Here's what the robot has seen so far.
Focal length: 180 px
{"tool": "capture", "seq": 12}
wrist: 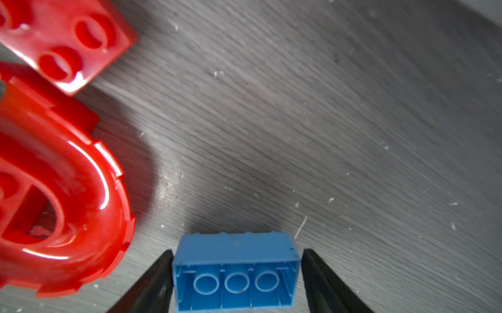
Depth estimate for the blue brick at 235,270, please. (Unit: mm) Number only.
83
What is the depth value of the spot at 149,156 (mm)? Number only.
92
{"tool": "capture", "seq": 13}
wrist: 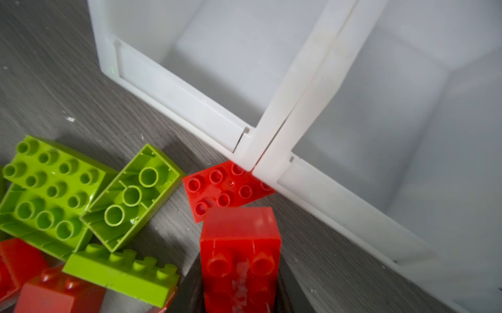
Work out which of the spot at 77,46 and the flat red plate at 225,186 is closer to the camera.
flat red plate at 225,186
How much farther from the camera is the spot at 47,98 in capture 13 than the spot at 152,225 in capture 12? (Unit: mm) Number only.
44
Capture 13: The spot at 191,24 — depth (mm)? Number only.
154
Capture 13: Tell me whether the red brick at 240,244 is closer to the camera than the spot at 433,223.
yes
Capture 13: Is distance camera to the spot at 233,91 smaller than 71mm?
no
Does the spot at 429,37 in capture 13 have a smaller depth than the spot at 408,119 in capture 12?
no
